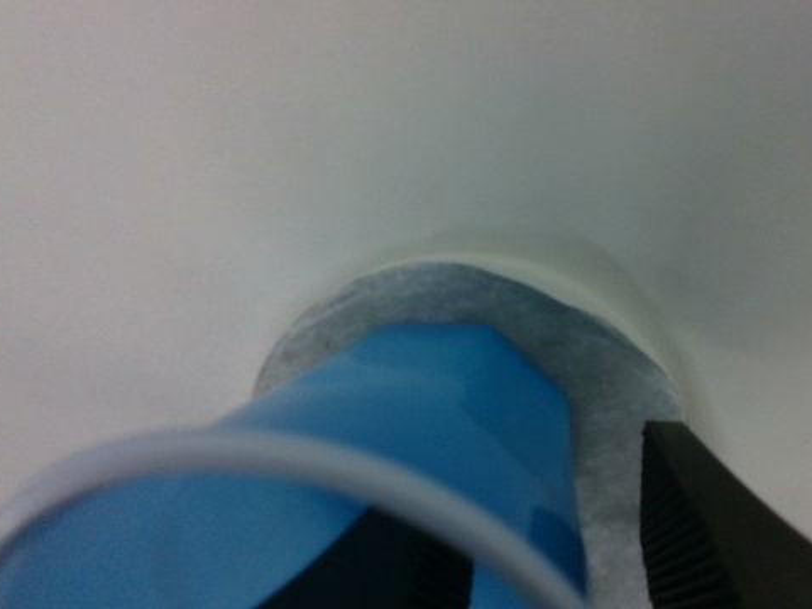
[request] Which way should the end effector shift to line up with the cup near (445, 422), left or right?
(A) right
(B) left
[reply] B
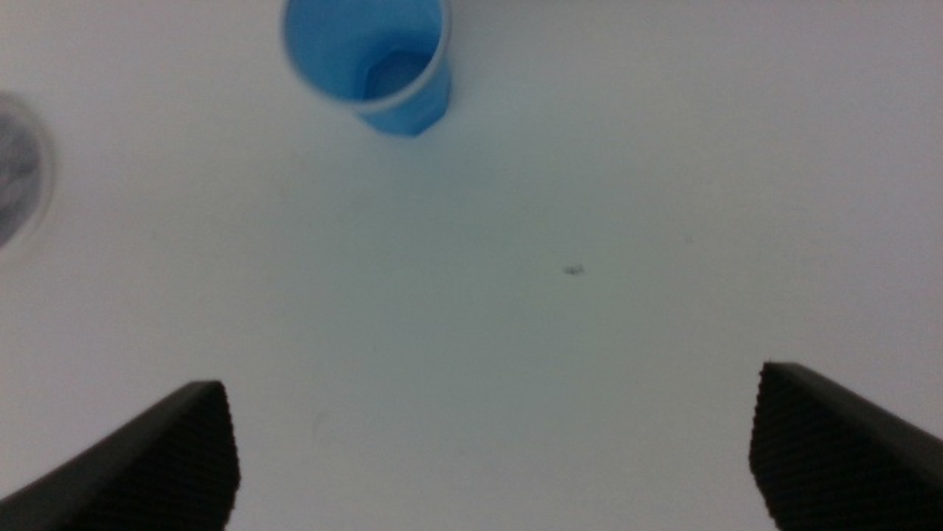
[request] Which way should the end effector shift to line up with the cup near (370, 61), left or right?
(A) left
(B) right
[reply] A
